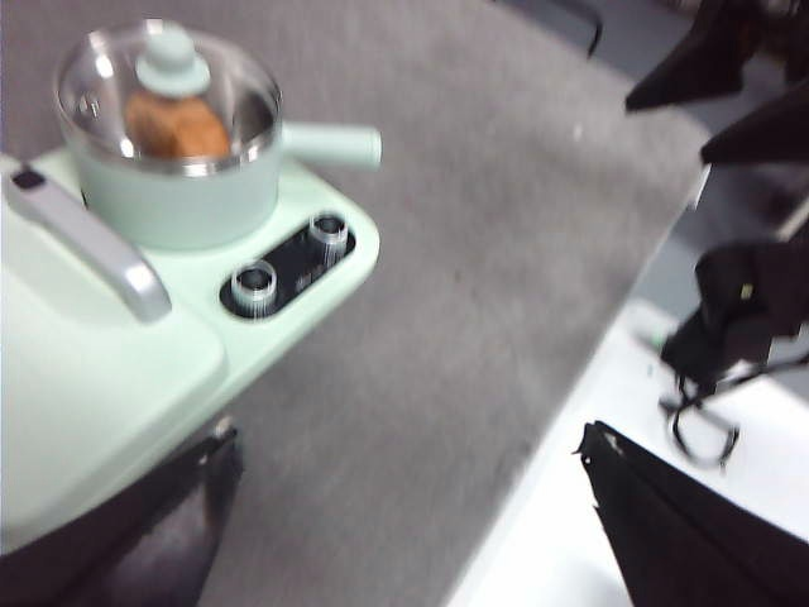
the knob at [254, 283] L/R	left
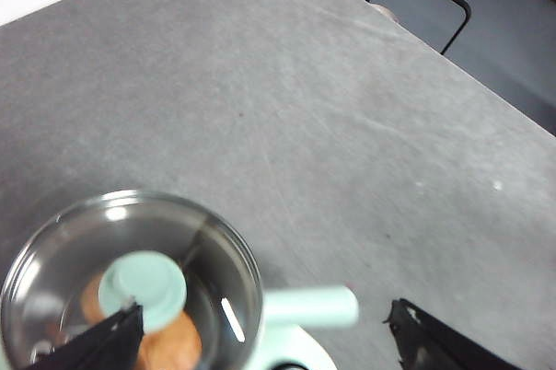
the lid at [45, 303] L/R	left
